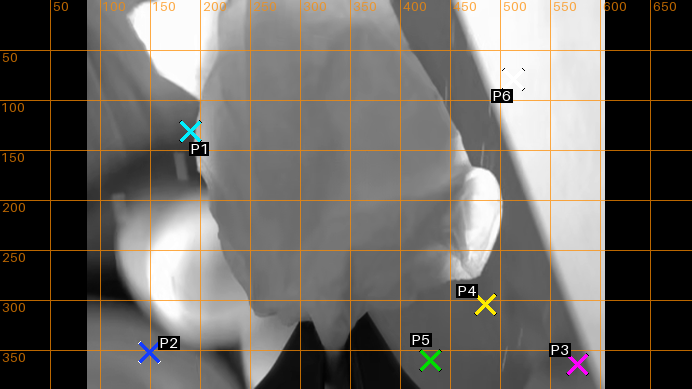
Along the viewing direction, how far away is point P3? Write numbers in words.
fifty-one centimetres
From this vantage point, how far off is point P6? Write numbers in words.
thirty-seven centimetres
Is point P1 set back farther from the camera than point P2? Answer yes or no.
yes
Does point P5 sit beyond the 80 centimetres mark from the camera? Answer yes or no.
no
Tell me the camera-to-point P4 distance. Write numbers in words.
thirty-nine centimetres
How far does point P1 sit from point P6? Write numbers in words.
thirty-two centimetres
